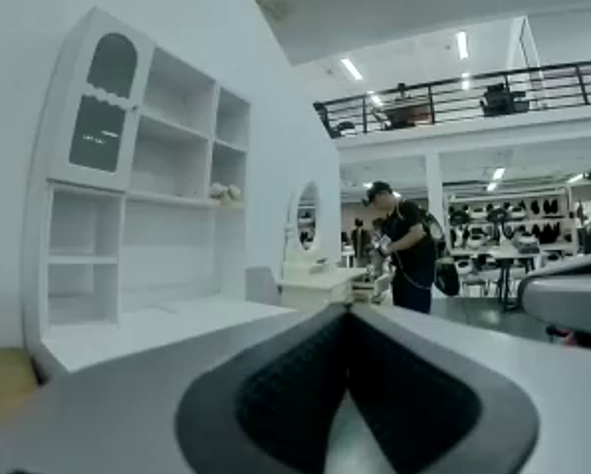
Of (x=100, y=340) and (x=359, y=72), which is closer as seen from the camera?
(x=100, y=340)

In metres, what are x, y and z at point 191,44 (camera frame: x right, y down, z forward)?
(-0.625, -1.038, 1.427)

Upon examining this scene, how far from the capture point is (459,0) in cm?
303.3

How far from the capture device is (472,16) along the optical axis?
3.029 meters

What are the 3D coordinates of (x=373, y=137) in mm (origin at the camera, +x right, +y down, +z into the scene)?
(1134, -1418, 4075)

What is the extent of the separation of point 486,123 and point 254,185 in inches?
122.50

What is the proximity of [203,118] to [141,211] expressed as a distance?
542 mm

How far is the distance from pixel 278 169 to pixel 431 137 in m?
2.593

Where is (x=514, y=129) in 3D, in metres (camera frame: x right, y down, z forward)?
(2.733, -1.207, 2.963)

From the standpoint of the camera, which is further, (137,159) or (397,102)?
(397,102)

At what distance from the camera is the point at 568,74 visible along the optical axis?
2509 millimetres

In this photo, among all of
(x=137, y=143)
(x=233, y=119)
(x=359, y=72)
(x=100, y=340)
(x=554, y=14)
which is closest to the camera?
(x=100, y=340)

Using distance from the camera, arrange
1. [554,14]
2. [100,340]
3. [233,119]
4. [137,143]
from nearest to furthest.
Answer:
[100,340]
[137,143]
[233,119]
[554,14]

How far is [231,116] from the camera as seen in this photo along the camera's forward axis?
5.404ft

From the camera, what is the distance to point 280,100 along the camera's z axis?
7.110ft

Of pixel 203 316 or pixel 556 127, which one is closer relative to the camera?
pixel 203 316

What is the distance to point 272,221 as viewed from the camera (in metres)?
2.154

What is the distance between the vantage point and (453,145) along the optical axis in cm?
349.6

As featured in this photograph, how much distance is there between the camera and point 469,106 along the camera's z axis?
356.3 centimetres

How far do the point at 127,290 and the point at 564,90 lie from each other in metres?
4.841

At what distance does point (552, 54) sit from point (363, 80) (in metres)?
3.777

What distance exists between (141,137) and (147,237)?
1.550 ft

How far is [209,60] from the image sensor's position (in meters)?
1.551
